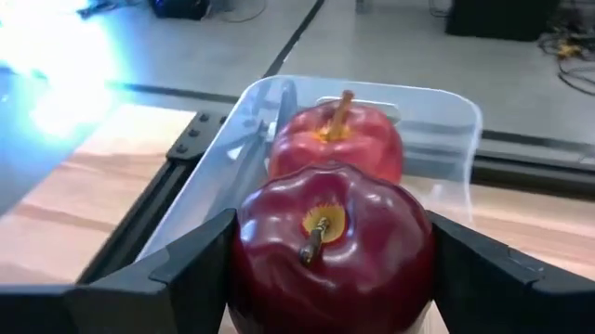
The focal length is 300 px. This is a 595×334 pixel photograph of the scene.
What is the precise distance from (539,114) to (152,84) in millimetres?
2478

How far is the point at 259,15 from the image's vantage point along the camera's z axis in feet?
9.517

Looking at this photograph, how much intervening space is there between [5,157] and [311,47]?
2130 millimetres

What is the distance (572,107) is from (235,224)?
2214 mm

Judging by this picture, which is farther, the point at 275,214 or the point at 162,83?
the point at 162,83

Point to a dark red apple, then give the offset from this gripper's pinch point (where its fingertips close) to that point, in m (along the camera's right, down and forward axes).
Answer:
(331,246), offset (-0.002, 0.001, -0.030)

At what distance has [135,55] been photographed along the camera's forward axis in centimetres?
255.0

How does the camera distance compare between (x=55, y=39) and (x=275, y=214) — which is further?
(x=55, y=39)

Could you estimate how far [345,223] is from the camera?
8.3 centimetres

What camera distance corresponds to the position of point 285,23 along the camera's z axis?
2.719 m

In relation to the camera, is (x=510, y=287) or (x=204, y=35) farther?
(x=204, y=35)

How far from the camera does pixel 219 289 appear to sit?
8.6cm

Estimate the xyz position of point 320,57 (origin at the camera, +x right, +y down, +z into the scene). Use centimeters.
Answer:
(15.0, -84.4, 223.6)

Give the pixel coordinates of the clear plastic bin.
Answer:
(446,121)

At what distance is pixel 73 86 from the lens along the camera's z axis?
2.300 m

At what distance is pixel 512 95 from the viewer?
1.759m

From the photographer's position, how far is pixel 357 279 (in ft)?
0.244

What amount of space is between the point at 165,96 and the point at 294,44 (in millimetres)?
1062

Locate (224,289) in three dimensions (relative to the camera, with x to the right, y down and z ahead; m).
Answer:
(-0.022, 0.035, 0.089)
